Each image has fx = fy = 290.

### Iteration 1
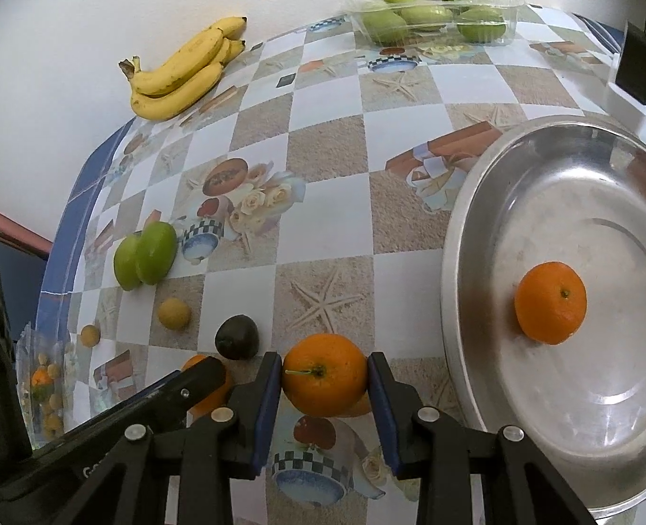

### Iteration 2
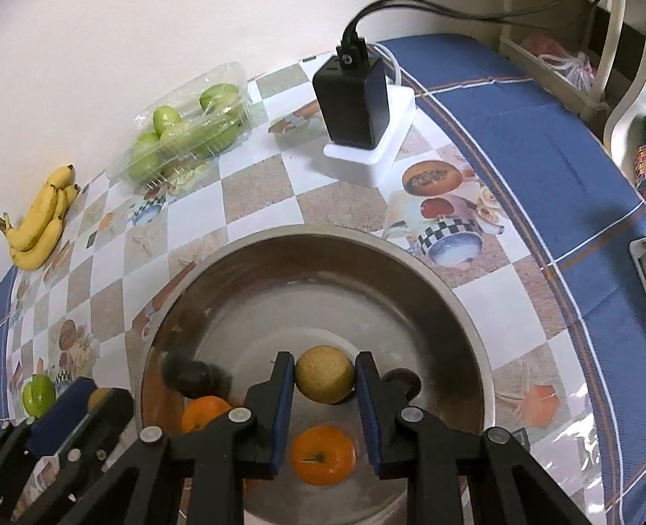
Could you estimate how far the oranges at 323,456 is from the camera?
13.2 cm

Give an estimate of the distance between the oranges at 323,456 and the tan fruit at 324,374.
6.4 cm

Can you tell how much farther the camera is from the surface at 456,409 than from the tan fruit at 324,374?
3.2 cm

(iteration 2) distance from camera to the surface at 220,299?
20.6 cm

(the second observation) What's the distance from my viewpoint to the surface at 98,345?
23.3 cm

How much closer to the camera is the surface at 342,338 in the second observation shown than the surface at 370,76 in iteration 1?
4.4 cm

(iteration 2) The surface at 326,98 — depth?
17.8 cm

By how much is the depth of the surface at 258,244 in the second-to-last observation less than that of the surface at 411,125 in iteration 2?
4.7 cm

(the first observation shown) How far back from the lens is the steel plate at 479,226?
13.5 cm

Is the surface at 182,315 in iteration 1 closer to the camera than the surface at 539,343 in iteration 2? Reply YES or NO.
NO

